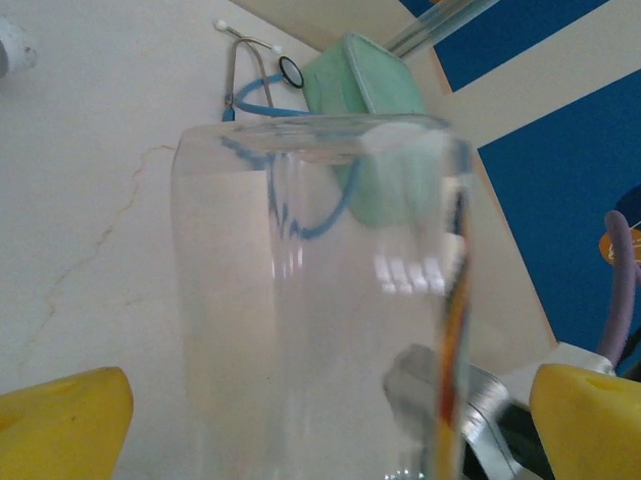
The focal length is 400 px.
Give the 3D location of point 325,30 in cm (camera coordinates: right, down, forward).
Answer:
(0.7, -34.3, 64.8)

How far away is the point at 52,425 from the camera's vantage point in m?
0.070

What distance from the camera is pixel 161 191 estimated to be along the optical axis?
1.039 feet

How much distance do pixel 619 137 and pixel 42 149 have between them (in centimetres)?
69.1

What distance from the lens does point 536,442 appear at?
0.122m

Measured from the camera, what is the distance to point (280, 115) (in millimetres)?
472

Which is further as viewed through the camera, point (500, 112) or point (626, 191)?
point (500, 112)

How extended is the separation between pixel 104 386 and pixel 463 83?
73.9 cm

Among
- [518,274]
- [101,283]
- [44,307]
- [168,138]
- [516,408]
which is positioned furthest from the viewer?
[518,274]

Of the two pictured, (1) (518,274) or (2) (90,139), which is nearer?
(2) (90,139)

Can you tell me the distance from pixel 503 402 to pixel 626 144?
610 millimetres

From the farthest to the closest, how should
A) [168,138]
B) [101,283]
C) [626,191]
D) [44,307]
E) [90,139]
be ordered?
1. [626,191]
2. [168,138]
3. [90,139]
4. [101,283]
5. [44,307]

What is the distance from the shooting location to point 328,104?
20.57 inches

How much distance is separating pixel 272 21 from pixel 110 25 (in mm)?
316

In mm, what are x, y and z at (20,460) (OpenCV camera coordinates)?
(-47, 35, 63)

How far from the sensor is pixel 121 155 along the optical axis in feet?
0.989

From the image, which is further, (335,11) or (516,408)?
(335,11)

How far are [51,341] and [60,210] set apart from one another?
8.3 centimetres

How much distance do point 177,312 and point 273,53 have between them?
14.90 inches

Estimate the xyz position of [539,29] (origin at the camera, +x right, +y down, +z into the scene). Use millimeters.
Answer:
(344, -332, 620)

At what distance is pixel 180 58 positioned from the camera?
0.387m

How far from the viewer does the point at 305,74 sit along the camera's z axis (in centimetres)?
54.7

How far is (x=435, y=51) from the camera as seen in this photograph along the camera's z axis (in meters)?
0.717
